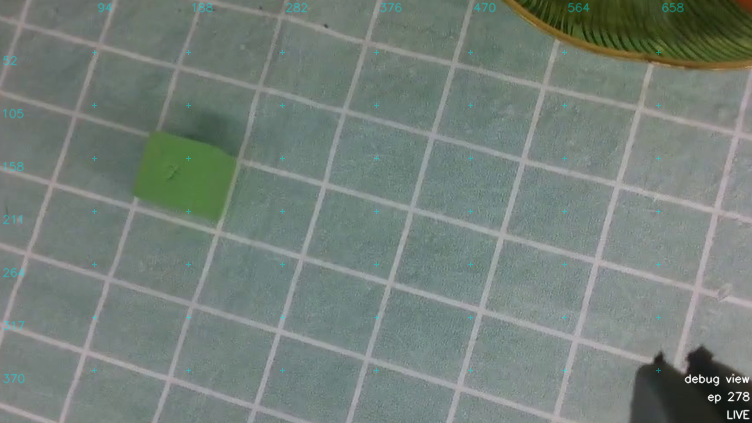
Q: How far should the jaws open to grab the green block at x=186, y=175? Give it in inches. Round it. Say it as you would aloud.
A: two inches
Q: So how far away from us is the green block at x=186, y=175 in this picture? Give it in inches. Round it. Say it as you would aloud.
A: fifteen inches
